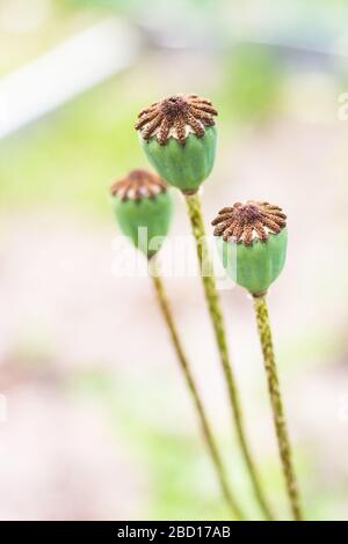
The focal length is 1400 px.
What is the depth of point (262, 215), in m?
0.30
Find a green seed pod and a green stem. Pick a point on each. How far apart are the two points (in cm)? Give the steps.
Green seed pod: pixel (180, 139), depth ≈ 29.9 cm
Green stem: pixel (223, 344), depth ≈ 33.1 cm
Difference in the image plane ≈ 4.7 cm
Depth difference = 33.1 - 29.9 = 3.2 cm
Total distance = √(difference in the image plane² + depth difference²) = √(4.7² + 3.2²) = 5.7 cm
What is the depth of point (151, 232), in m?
0.35
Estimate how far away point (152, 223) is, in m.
0.35
